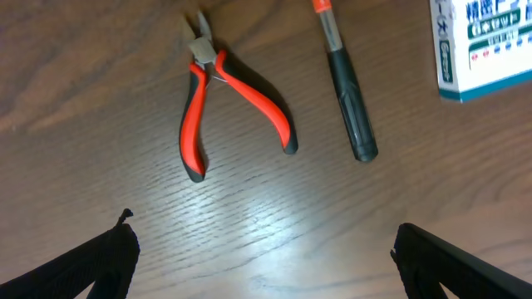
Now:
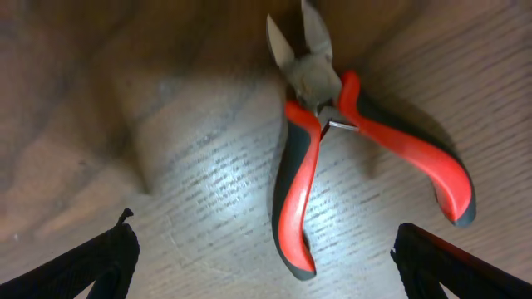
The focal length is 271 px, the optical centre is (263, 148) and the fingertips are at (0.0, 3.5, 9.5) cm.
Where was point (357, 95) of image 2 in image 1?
[223, 61]
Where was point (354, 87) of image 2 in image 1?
[222, 57]
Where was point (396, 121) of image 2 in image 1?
[249, 81]
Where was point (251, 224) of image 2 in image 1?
[169, 142]
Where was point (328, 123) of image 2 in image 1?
[212, 76]
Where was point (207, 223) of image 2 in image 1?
[142, 137]
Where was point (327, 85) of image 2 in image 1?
[209, 54]
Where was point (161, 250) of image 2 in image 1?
[109, 154]
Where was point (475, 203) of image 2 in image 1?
[294, 139]
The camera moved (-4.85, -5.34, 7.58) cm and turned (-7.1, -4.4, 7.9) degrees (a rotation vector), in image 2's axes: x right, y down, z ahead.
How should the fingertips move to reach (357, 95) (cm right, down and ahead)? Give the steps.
Match in image 1: (223, 61)
Lens distortion: small
With the camera's turn undone = (223, 61) rotated by (7.1, 4.4, -7.9) degrees = (228, 29)
Disparity in x = 228 − 357 = -129 px
Pixels from centre = 228 − 263 = -35 px
Depth = (focal length × move right − pixels from centre × move ahead) ÷ disparity = (271 × (-4.85) − (-35) × 7.58) ÷ (-129) = (-1314.35 − (-265.3)) ÷ (-129) = -1049.05 ÷ (-129) = 8.1 cm
Right of the camera = (x − centre x) × depth ÷ focal length = (357 − 263) × 8.1 ÷ 271 = 2.8 cm
Down from the camera = (y − centre y) × depth ÷ focal length = (95 − 148) × 8.1 ÷ 271 = -1.6 cm
Offset = (right, down, depth) − fingertips = (2.8, -1.6, 8.1) − (0.0, 3.5, 9.5) = (2.8, -5.1, -1.4) cm
Between the fingers? no
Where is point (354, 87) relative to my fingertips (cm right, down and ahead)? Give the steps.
Match in image 1: (222, 57)
Lens distortion: small
With the camera's turn undone = (222, 57) rotated by (7.1, 4.4, -7.9) degrees = (227, 25)
Disparity in x = 227 − 354 = -127 px
Pixels from centre = 227 − 263 = -36 px
Depth = (focal length × move right − pixels from centre × move ahead) ÷ disparity = (271 × (-4.85) − (-36) × 7.58) ÷ (-127) = (-1314.35 − (-272.88)) ÷ (-127) = -1041.47 ÷ (-127) = 8.2 cm
Right of the camera = (x − centre x) × depth ÷ focal length = (354 − 263) × 8.2 ÷ 271 = 2.8 cm
Down from the camera = (y − centre y) × depth ÷ focal length = (87 − 148) × 8.2 ÷ 271 = -1.8 cm
Offset = (right, down, depth) − fingertips = (2.8, -1.8, 8.2) − (0.0, 3.5, 9.5) = (2.8, -5.3, -1.3) cm
Between the fingers? no
